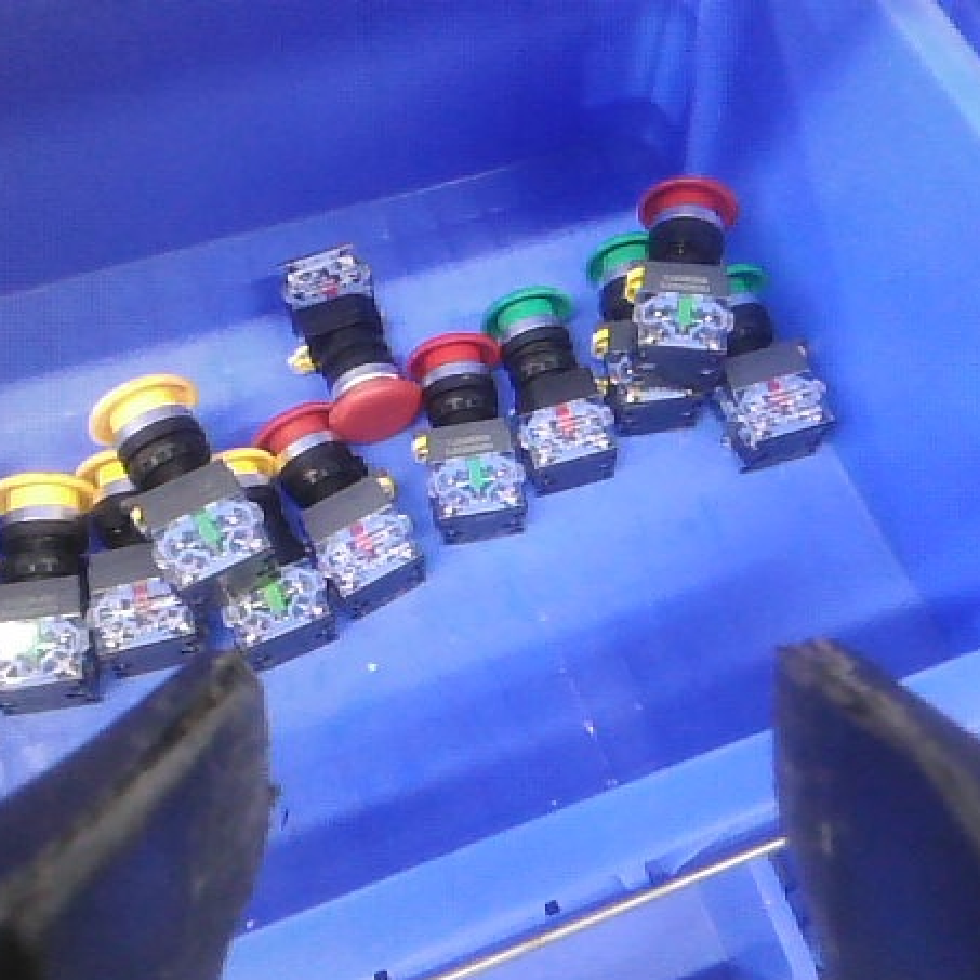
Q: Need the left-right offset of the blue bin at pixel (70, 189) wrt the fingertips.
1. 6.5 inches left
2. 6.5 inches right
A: 1.
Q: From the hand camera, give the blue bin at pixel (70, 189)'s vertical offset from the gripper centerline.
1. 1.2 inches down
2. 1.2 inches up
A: 2.
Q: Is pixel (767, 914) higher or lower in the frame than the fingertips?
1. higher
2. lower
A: 2.
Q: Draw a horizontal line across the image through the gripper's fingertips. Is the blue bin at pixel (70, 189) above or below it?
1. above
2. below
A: 1.
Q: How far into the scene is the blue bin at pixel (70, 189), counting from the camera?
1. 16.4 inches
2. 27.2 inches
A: 1.
